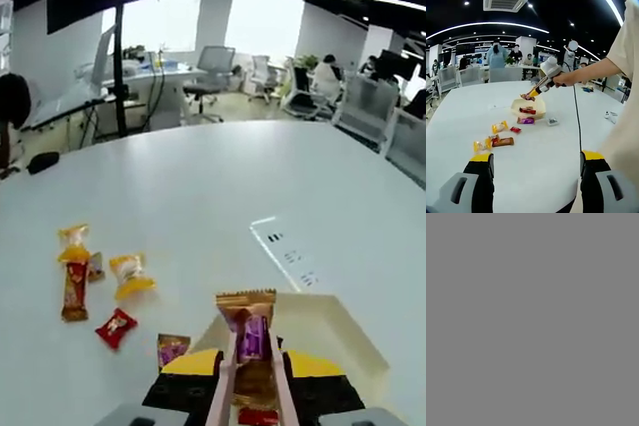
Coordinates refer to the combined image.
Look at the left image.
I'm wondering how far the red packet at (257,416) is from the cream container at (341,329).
13.5 cm
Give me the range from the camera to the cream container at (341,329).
21.6 cm
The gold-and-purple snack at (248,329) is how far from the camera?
12.2 cm
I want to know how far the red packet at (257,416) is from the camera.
15.4 cm
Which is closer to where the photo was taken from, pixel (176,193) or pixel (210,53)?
pixel (176,193)
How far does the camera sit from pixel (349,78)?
153.7 cm
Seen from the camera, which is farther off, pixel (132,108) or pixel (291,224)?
pixel (132,108)
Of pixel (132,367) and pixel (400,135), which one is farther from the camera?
pixel (400,135)
